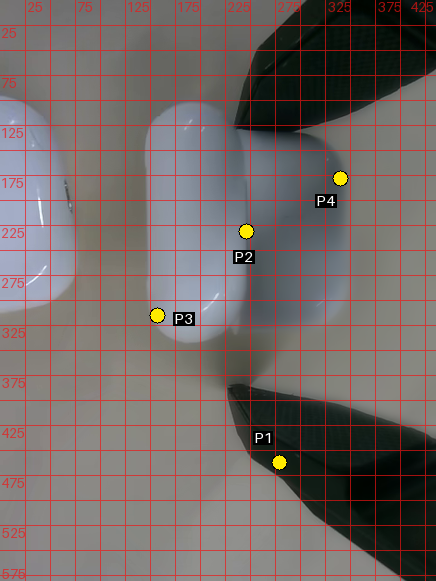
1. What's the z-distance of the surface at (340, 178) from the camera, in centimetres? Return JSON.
{"value_cm": 8.6}
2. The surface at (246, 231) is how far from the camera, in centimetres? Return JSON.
{"value_cm": 7.9}
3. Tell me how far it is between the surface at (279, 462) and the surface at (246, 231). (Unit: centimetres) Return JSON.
{"value_cm": 4.7}
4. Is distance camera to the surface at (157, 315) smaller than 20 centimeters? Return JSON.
{"value": true}
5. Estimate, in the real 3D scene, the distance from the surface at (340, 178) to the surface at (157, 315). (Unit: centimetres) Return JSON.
{"value_cm": 5.4}
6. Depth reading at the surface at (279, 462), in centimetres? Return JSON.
{"value_cm": 6.5}
